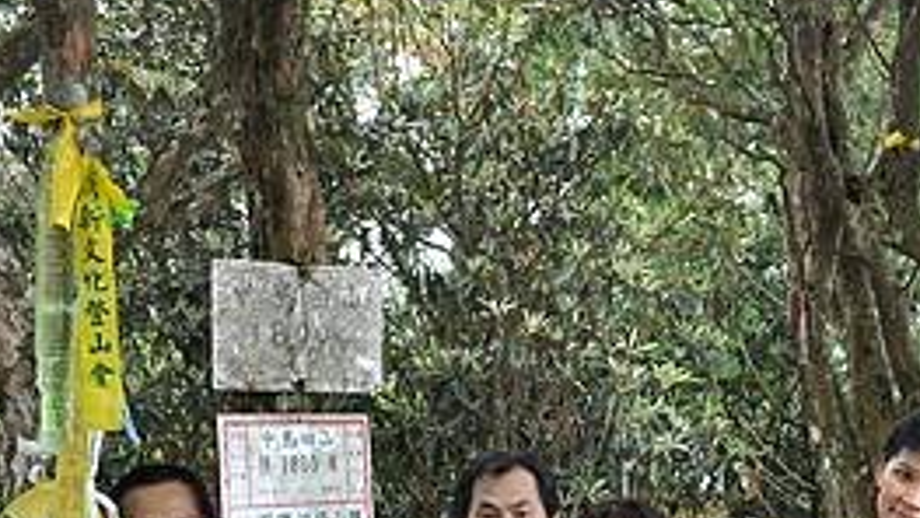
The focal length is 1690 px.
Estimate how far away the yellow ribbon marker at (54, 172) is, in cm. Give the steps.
Edge pixels: (82, 101), (47, 225)
Actual size parallel to the image plane ≈ 25.2 cm
Size in the image = √((82 - 47)² + (225 - 101)²) = 129 px
Distance from the camera = focal length × actual size / size in the image = 1690 × 25.2 / 129 = 330.1 cm
